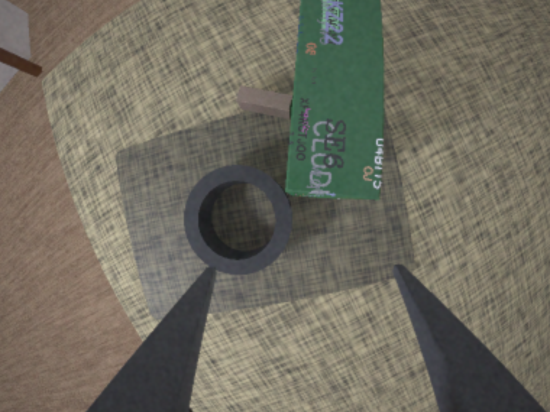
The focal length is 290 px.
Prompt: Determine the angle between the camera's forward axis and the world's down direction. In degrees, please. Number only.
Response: 4

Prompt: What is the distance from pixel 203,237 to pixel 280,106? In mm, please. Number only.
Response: 152

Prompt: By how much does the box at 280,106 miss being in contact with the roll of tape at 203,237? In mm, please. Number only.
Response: 65

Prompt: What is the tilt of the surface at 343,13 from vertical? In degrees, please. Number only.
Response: 90

